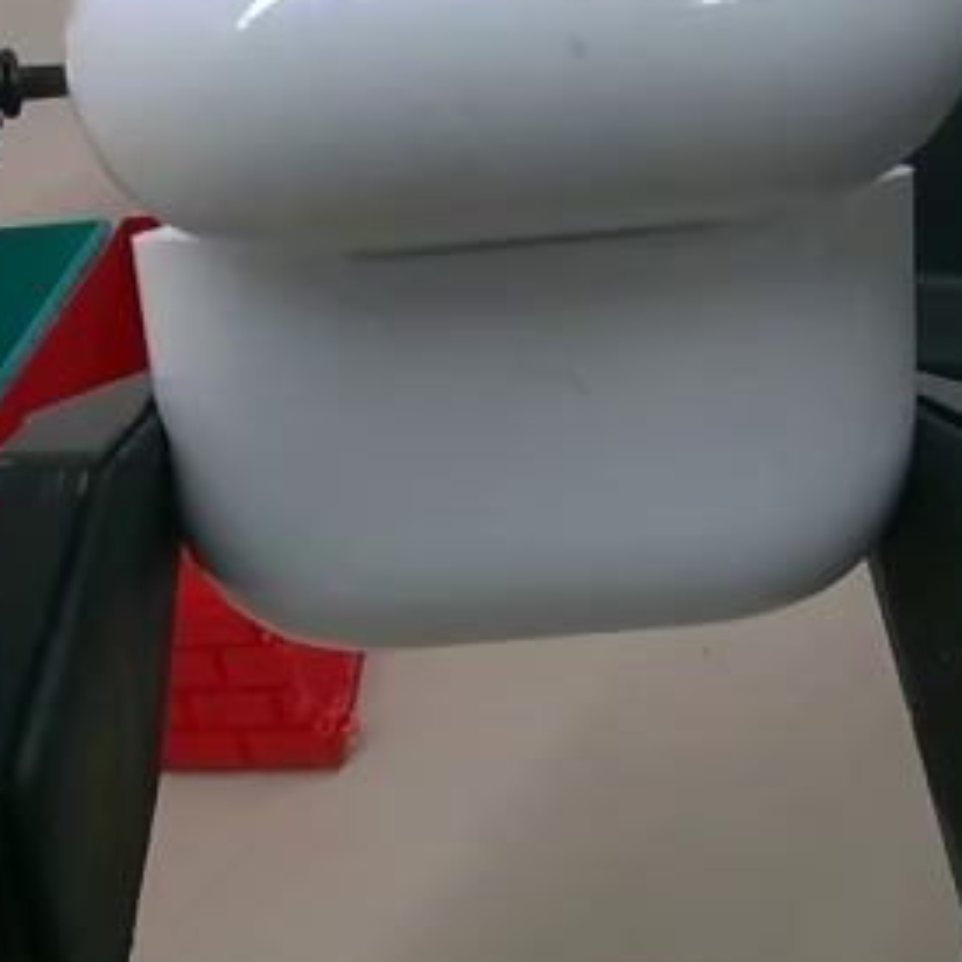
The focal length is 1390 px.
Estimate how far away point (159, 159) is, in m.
0.072
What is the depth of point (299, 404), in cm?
8.5
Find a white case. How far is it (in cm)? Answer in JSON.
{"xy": [533, 232], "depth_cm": 7.6}
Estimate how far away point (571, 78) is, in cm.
6.8
